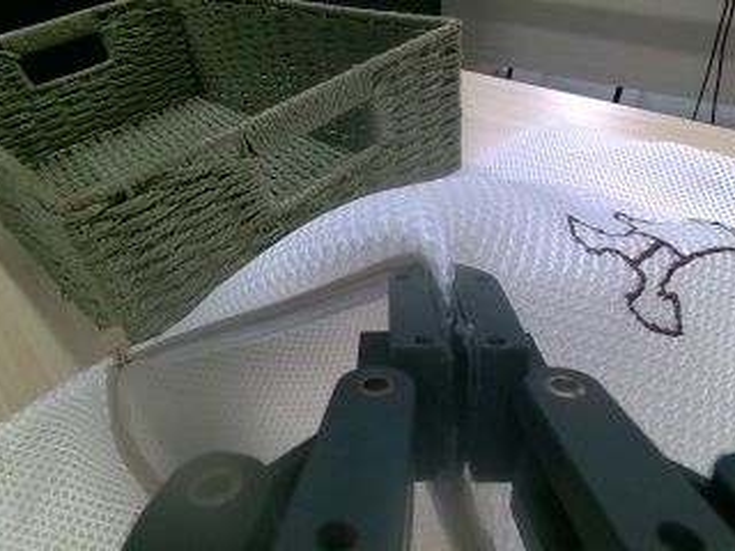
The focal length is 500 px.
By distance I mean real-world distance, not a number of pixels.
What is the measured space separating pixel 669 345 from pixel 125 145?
0.52 meters

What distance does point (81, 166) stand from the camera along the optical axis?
0.49 m

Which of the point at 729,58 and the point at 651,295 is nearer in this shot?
the point at 651,295

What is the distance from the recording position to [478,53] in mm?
1586

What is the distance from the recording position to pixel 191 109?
56.2 cm

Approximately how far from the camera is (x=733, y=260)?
0.17m

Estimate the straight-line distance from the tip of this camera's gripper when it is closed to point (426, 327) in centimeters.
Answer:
2.9

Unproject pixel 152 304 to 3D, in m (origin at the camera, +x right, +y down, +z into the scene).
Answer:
(-0.103, 0.014, 0.246)

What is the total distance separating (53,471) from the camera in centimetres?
17.7

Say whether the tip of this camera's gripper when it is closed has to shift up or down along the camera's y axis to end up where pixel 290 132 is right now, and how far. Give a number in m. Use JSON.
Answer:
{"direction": "up", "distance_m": 0.080}

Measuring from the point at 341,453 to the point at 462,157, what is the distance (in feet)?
1.25

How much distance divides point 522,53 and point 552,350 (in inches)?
61.36

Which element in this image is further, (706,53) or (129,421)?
(706,53)

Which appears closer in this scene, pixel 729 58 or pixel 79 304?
pixel 79 304

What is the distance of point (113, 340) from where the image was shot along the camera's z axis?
311 millimetres

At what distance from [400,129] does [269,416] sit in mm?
208

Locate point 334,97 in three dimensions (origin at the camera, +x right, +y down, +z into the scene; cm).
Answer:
(-1.7, -9.5, 26.8)

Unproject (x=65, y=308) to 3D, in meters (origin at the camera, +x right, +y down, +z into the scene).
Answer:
(-0.201, 0.022, 0.342)

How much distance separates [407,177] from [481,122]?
6.06 inches

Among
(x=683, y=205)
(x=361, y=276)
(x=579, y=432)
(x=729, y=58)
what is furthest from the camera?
(x=729, y=58)

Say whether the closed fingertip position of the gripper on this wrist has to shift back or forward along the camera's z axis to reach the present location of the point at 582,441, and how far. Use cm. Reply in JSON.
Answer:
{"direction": "back", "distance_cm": 5.4}

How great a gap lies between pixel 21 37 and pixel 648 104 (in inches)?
55.92

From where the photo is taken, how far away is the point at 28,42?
1.522 feet

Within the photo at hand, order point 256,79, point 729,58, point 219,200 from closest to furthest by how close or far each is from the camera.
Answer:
point 219,200
point 256,79
point 729,58

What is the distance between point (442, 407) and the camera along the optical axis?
0.263 feet

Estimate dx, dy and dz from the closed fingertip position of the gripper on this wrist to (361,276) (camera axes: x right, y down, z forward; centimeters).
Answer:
(-1.6, -0.6, 4.0)

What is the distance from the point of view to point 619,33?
127.7 cm
